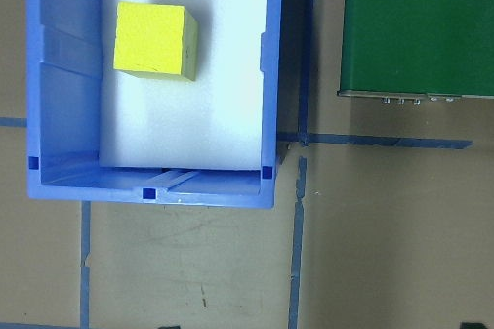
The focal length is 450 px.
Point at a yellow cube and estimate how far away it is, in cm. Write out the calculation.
Position in the image: (154, 41)
Opposite edges: (115, 38), (197, 44)
Apparent size = √((197 − 115)² + (44 − 38)²) = 82 px
Actual size ≈ 7.5 cm
Distance from the camera = focal length × actual size ÷ apparent size = 450 × 7.5 ÷ 82 = 41.2 cm
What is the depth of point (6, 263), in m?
0.521
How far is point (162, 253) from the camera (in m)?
0.514
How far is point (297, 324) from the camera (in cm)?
51.7
